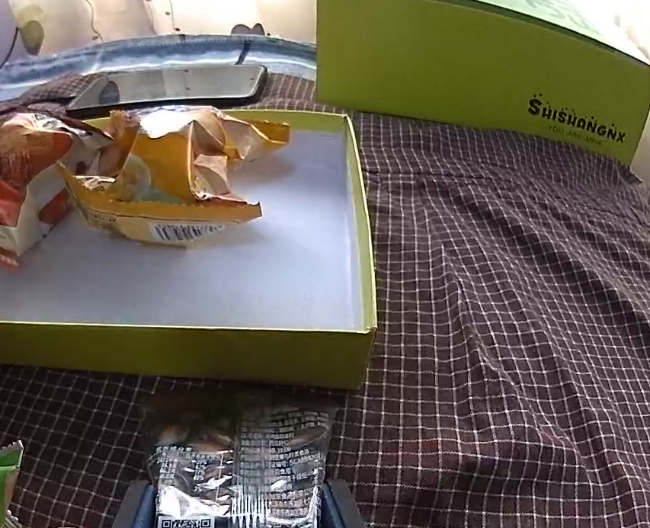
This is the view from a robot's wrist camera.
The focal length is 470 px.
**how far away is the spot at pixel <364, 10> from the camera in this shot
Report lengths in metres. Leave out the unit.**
0.292

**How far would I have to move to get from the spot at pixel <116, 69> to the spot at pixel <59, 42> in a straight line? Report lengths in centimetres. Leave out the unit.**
17.3

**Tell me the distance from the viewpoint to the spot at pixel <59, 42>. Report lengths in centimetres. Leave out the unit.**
50.0

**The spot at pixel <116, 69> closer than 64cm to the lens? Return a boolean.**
true

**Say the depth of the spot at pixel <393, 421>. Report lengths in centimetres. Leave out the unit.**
15.4

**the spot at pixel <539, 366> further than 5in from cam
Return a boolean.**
true

